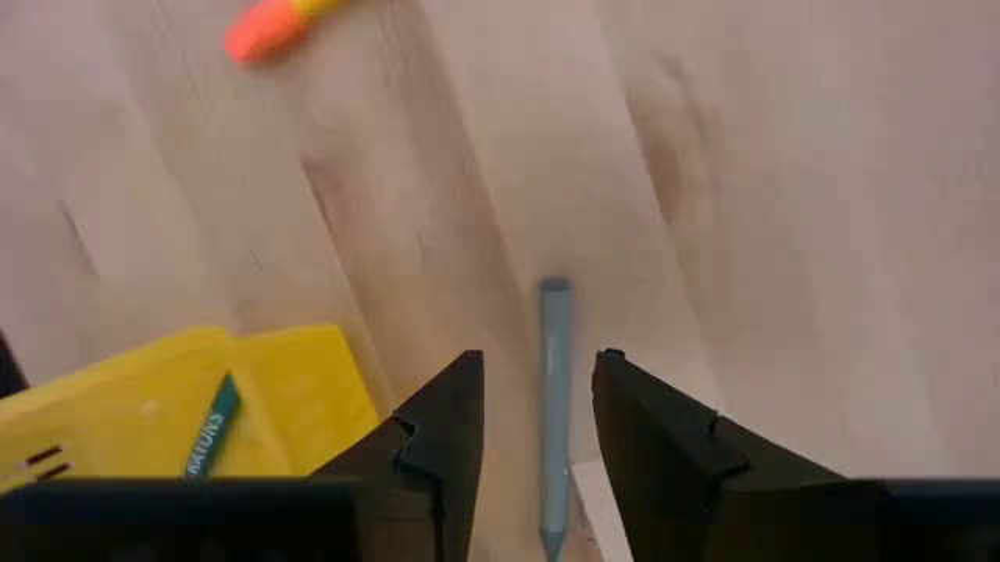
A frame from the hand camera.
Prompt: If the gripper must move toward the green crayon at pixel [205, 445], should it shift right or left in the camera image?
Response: Left.

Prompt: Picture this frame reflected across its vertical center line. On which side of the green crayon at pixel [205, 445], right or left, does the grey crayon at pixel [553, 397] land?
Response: Left.

